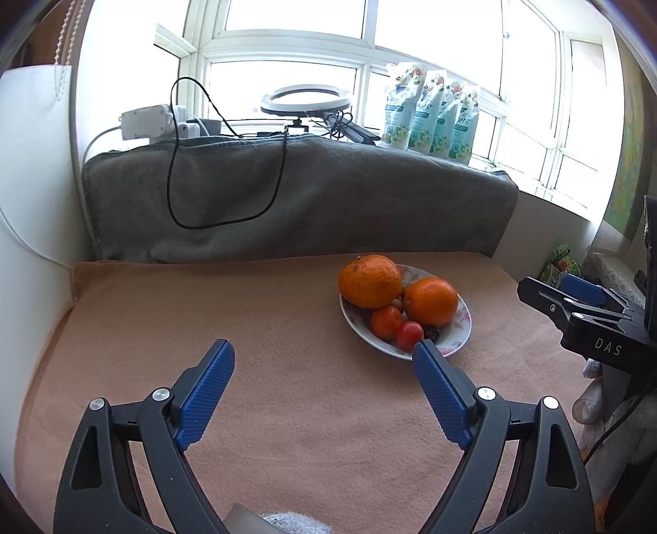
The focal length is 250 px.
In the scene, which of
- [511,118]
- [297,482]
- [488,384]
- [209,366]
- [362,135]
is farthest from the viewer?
[511,118]

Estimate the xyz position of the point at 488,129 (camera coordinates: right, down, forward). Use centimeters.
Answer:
(96.5, -84.4, 106.9)

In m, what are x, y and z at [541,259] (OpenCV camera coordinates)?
(0.700, -0.042, 0.588)

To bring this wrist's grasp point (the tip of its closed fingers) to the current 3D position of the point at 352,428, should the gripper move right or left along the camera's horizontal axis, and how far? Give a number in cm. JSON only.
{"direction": "right", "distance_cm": 2.6}

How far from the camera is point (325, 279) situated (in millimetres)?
372

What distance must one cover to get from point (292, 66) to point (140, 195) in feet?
3.05

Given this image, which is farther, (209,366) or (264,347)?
(264,347)

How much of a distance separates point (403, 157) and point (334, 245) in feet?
0.58

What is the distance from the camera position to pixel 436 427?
19.5 centimetres

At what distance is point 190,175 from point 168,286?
6.42 inches

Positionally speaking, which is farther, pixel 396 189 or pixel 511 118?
pixel 511 118

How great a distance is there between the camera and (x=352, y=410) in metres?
0.21

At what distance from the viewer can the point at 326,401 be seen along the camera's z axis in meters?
0.22

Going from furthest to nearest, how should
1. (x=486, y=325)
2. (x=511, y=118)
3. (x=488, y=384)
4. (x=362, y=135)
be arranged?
(x=511, y=118)
(x=362, y=135)
(x=486, y=325)
(x=488, y=384)

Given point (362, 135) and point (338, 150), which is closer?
point (338, 150)

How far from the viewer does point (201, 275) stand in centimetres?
35.1

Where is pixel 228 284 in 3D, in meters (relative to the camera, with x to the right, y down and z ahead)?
(-0.137, 0.017, 0.345)

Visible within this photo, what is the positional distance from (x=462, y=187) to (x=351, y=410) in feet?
1.31

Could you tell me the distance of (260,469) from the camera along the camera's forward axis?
0.16 m

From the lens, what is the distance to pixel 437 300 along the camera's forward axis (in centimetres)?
27.7

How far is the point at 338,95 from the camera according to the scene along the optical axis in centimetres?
58.4

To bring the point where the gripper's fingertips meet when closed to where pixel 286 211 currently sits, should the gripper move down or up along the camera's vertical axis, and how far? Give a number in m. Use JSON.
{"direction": "up", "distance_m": 0.120}

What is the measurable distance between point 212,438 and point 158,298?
217mm

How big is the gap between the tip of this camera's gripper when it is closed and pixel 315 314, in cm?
19.0

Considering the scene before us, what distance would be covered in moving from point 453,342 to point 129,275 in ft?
1.56

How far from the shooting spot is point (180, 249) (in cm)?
34.4

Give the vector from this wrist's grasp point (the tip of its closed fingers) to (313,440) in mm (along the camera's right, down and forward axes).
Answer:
(-9, 112, 55)
